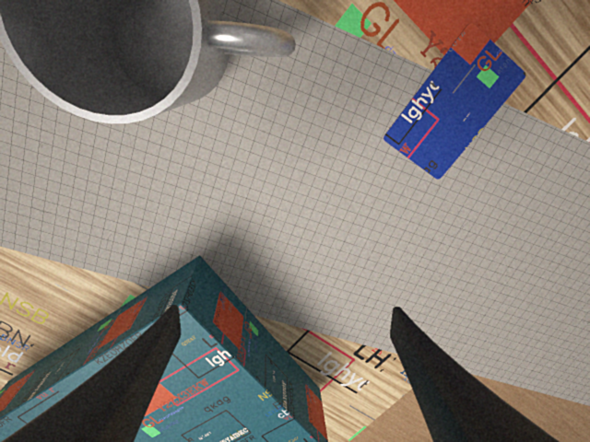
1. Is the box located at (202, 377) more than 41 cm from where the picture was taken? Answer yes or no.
No.
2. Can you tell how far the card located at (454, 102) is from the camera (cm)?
23.6
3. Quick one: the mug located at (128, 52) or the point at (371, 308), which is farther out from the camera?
point at (371, 308)
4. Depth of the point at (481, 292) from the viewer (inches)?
11.7
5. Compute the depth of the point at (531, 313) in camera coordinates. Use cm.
31.0
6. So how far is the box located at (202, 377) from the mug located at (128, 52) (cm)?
20.7
